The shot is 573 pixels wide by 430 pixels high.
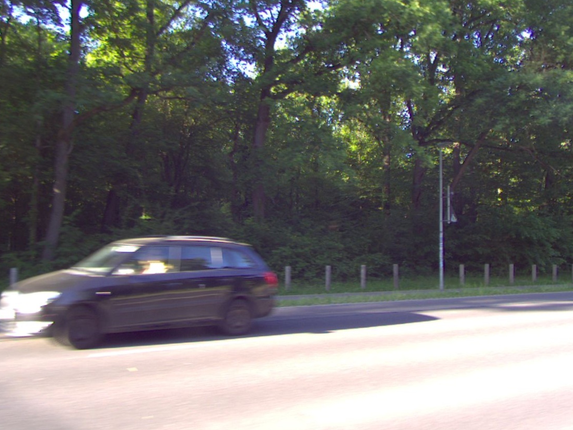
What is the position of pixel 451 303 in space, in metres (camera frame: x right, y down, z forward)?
(3.79, 1.99, 12.24)

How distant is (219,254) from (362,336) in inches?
103

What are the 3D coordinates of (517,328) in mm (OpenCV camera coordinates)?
(3983, 1901, 9226)

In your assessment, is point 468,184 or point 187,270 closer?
point 187,270

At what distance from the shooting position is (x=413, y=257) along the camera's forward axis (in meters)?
26.8

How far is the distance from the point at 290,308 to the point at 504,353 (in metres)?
3.25

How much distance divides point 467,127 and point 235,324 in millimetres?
12988

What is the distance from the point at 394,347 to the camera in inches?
283

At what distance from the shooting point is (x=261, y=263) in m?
8.88

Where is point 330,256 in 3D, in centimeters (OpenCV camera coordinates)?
(174, 159, 2067)

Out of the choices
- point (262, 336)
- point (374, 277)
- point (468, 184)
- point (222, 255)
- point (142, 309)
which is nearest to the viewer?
point (142, 309)

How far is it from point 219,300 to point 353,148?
32747 mm

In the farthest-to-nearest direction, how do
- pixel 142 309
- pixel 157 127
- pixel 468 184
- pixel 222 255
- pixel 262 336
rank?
pixel 468 184, pixel 157 127, pixel 222 255, pixel 262 336, pixel 142 309

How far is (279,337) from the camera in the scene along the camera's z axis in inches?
300

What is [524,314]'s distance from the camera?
10.8 m

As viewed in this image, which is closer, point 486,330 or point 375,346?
point 375,346

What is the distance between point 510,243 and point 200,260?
23253 mm

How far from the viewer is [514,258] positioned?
97.3 feet

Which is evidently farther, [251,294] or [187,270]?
[251,294]

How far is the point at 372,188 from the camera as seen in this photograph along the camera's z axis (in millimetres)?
36690

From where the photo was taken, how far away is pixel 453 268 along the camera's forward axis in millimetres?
27030

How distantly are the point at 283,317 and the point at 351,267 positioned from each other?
12.9 metres

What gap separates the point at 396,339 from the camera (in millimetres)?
7810
